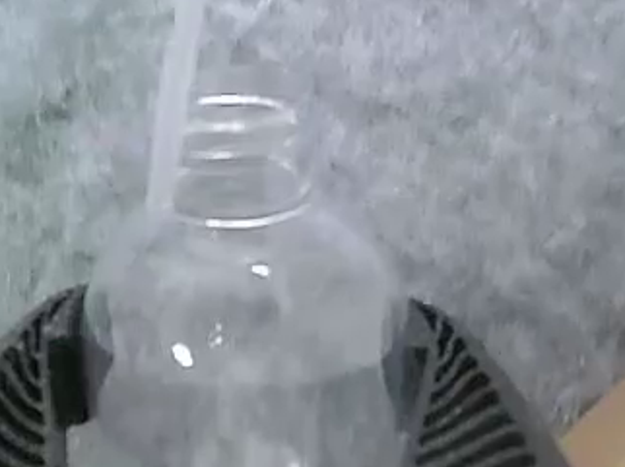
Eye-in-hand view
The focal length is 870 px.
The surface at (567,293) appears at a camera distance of 9.6 inches.
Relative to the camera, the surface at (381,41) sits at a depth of 10.1 inches.
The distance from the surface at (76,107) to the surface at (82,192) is 1.0 inches.
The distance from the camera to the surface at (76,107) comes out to 9.1 inches.
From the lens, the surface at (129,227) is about 8.8 inches away.
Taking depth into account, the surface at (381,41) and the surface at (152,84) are 2.7 inches apart.
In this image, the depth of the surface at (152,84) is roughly 9.3 inches.
